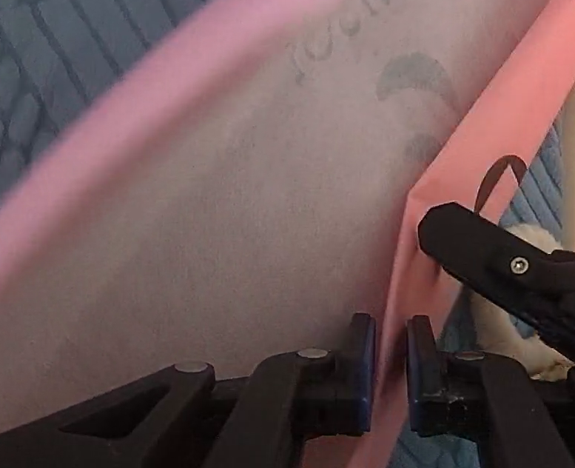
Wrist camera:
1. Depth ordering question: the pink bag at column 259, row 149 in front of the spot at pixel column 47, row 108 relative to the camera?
no
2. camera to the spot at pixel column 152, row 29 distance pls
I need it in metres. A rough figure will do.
0.14 metres, roughly.
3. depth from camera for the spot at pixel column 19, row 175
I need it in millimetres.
That's 116 millimetres.
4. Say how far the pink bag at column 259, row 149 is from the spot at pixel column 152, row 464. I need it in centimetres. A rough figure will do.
Around 10 centimetres.
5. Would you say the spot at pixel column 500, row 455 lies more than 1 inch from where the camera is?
yes
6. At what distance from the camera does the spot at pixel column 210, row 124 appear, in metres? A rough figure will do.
Around 0.14 metres.
